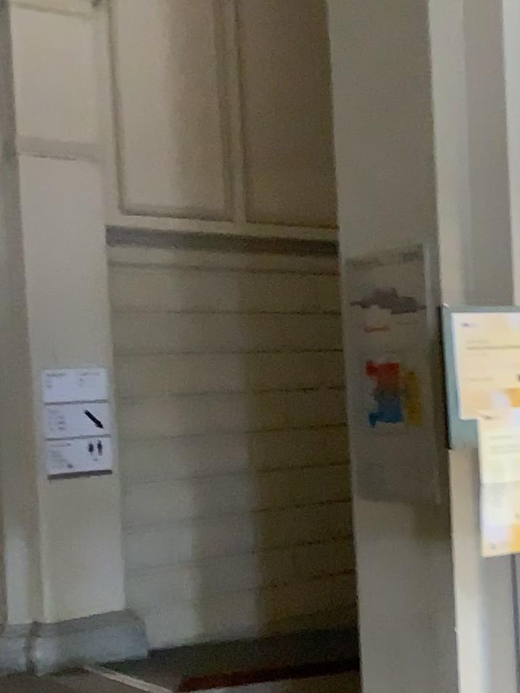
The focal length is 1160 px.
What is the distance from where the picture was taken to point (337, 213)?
14.2ft

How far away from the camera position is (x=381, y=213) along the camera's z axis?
4.19 m

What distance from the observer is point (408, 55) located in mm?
4135

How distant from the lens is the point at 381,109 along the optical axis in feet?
13.7

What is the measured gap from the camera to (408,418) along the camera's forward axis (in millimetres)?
4100

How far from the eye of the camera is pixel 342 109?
4.24 m

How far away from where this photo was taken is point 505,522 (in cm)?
333

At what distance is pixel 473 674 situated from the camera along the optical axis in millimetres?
3815
